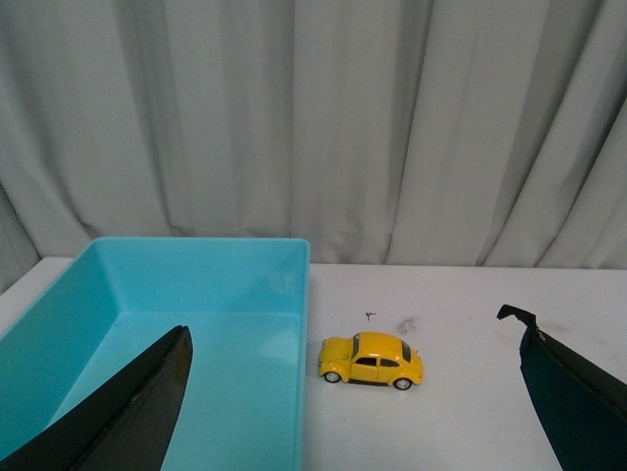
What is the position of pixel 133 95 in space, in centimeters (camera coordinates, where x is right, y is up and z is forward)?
(-19.6, 15.2, 44.1)

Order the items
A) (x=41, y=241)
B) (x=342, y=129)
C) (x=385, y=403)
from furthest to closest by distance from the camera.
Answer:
(x=41, y=241), (x=342, y=129), (x=385, y=403)

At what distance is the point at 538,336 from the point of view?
0.093m

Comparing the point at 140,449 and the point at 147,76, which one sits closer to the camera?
the point at 140,449

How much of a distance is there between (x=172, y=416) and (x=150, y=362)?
0.017 metres

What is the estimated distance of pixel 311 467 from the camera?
329 mm

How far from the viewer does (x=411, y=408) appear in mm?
382

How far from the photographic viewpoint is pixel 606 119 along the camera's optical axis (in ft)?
1.528

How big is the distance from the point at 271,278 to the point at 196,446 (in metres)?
0.188

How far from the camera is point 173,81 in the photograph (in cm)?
44.0

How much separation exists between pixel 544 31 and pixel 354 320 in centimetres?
36.9

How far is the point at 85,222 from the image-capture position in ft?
1.815

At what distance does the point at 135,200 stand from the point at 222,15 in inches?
9.83

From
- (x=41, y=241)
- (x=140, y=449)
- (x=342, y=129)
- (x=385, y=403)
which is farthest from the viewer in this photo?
(x=41, y=241)

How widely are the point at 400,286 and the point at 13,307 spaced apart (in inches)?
19.67

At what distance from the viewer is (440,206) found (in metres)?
0.520

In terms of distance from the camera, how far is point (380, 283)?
0.553m

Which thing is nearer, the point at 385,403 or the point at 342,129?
the point at 385,403

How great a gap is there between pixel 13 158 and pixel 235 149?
10.63 inches

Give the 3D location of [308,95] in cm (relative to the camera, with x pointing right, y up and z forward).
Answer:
(-0.5, 15.1, 44.1)

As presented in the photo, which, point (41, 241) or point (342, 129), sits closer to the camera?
point (342, 129)

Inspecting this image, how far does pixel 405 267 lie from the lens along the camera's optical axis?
0.589 metres

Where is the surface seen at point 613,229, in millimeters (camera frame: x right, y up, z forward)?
(403, 7, 541)
